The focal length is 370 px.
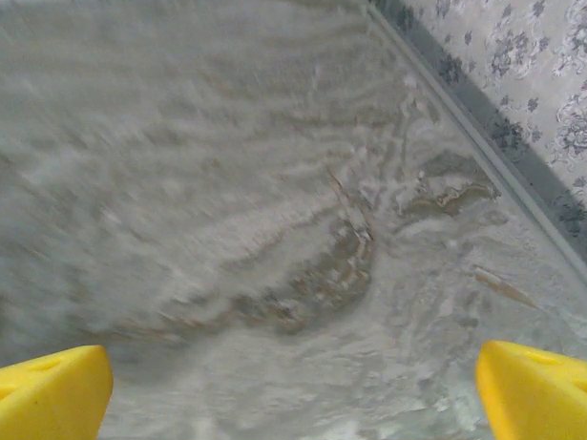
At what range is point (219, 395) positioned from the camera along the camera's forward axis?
218 millimetres

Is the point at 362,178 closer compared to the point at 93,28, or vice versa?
the point at 362,178

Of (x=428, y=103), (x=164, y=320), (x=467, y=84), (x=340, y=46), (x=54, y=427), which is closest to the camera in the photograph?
(x=54, y=427)

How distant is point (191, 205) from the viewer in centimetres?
28.7

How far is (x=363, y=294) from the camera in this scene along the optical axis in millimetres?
261

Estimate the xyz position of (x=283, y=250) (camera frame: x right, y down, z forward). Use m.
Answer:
(-0.008, 0.022, 0.274)

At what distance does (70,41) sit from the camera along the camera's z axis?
37.8 centimetres

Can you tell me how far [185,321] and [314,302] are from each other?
0.282 ft

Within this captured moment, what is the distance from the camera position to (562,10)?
331mm

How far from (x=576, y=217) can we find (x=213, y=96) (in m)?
0.363

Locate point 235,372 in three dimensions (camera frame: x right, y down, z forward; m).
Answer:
(-0.036, 0.093, 0.226)

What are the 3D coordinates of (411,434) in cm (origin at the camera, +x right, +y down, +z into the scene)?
(7.0, 12.6, 21.7)

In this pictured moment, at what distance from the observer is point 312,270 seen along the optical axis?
0.268 meters

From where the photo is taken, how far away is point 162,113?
336 mm

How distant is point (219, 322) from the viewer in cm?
24.1

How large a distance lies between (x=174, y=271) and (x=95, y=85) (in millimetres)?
213

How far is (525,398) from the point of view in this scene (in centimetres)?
7.7

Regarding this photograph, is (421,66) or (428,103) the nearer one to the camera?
(428,103)

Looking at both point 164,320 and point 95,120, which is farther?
point 95,120

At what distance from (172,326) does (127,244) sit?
0.232ft

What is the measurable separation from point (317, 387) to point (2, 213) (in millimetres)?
254

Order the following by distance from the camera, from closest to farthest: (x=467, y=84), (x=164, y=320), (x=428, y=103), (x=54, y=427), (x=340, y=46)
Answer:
(x=54, y=427), (x=164, y=320), (x=428, y=103), (x=340, y=46), (x=467, y=84)

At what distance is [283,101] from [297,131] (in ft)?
0.134
